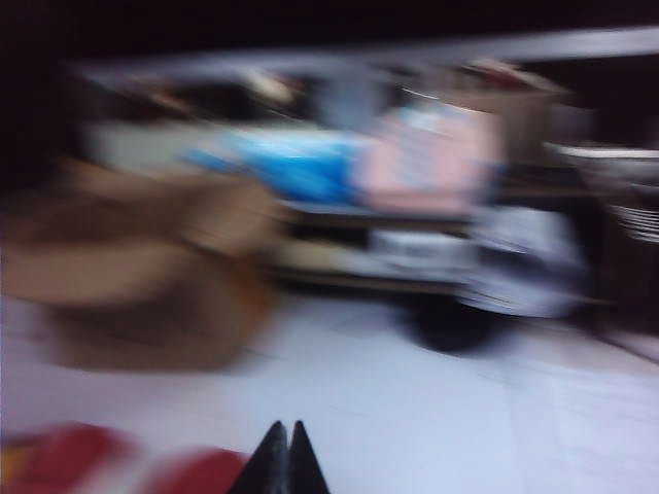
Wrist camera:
What depth does the camera see the surface at x=512, y=140 at? Give it in mm. Roughly is fine. Spell it out. Six hundred one millimetres.
Compute the depth of the surface at x=630, y=248 in camera coordinates. Give it in mm. Roughly is fine. Spell it out. Four hundred thirty-two millimetres.
I want the depth gap: how far behind the surface at x=193, y=295 is the surface at x=234, y=129? Give it in mm. Roughly is fine. Spell it out. Three hundred twelve millimetres.
How far do you reckon the surface at x=630, y=248 is from the surface at x=193, y=295? Give it in mm. Roughly is fine. Spell it out. Three hundred ninety-four millimetres.
